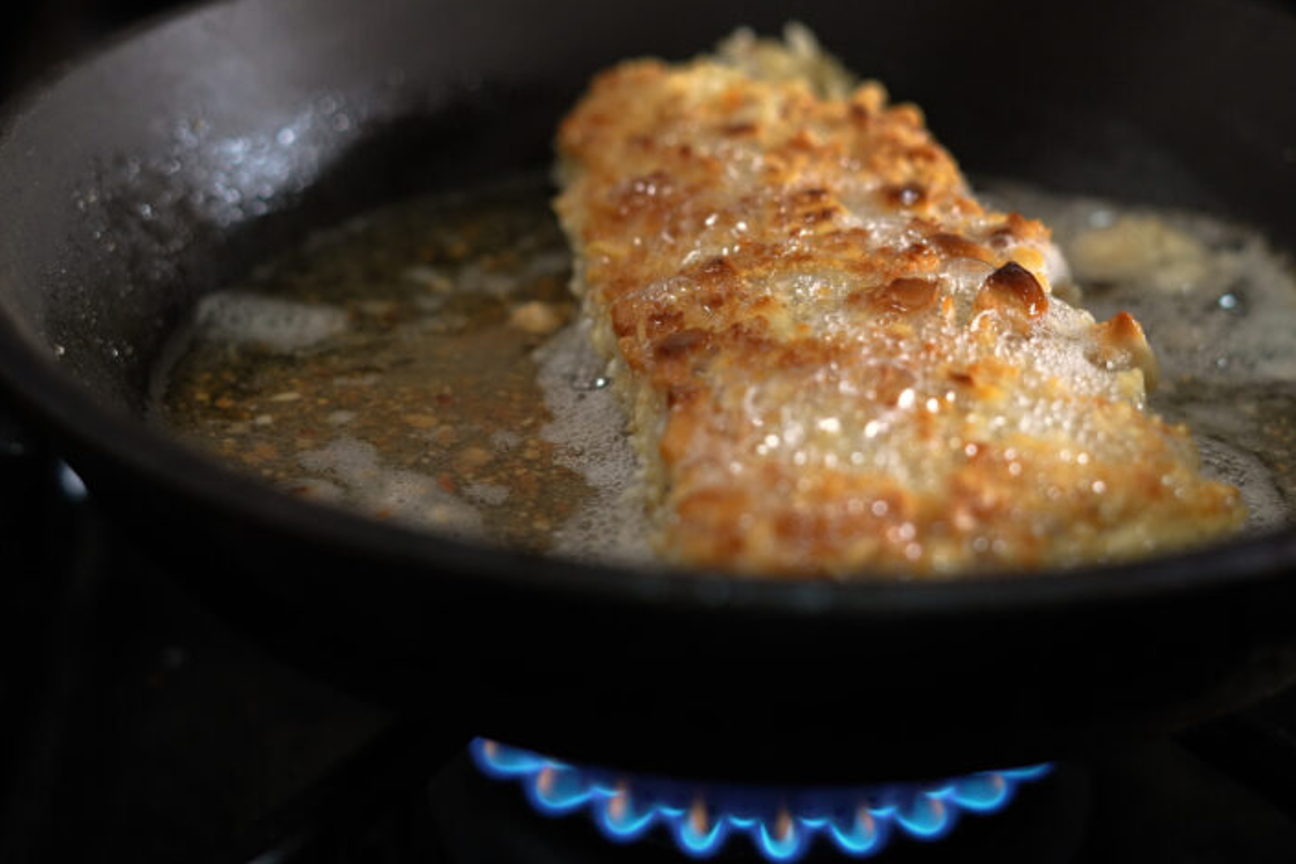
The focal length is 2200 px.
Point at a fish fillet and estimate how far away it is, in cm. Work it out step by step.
Pixel: (850, 339)
Edges: (561, 124), (1144, 554)
Apparent size = √((1144 − 561)² + (554 − 124)²) = 724 px
True size ≈ 12.5 cm
Depth = focal length × true size / apparent size = 2200 × 12.5 / 724 = 38.0 cm
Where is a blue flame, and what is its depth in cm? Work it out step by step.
Pixel: (752, 806)
Edges: (469, 756), (1045, 773)
Apparent size = √((1045 − 469)² + (773 − 756)²) = 576 px
True size ≈ 10.3 cm
Depth = focal length × true size / apparent size = 2200 × 10.3 / 576 = 39.3 cm
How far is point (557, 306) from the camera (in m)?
0.45
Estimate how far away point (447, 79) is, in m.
0.49
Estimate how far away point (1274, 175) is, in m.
0.47
